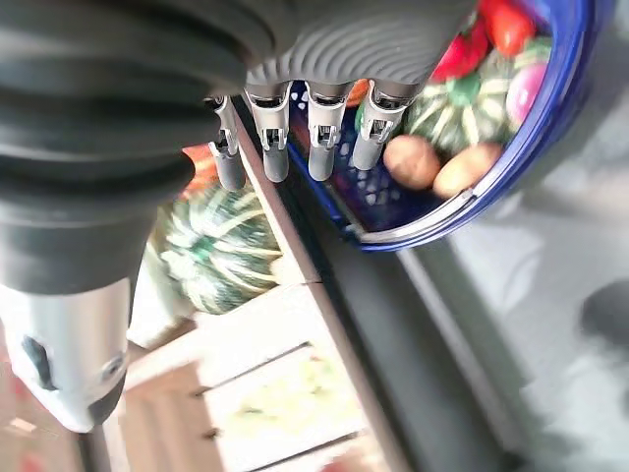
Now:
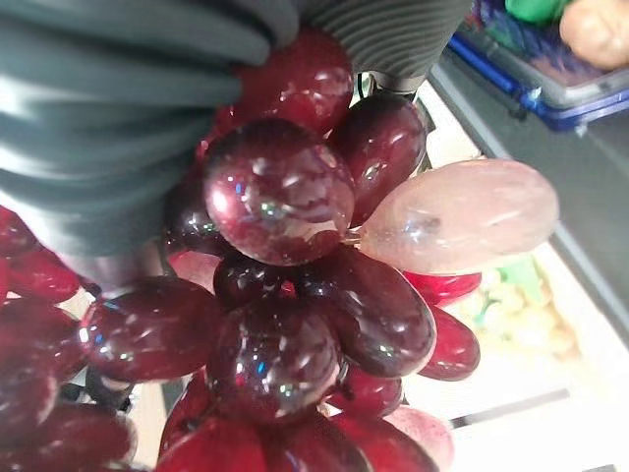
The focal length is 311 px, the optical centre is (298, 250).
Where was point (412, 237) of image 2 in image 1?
out of view
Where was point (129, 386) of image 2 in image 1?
out of view
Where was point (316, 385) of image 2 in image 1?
out of view
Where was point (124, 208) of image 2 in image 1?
out of view
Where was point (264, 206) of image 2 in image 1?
out of view
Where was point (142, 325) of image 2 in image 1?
out of view
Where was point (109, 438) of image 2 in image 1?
out of view
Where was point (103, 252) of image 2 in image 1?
out of view
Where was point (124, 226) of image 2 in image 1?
out of view
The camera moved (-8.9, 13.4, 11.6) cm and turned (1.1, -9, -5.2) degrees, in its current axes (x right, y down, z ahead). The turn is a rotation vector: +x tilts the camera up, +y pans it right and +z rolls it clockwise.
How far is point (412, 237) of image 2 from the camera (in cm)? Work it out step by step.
Same point in image 1: out of view, so can't triangulate
Estimated depth ≈ 8.0 cm
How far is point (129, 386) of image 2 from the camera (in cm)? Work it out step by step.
Same point in image 1: out of view, so can't triangulate
Estimated depth ≈ 7.5 cm
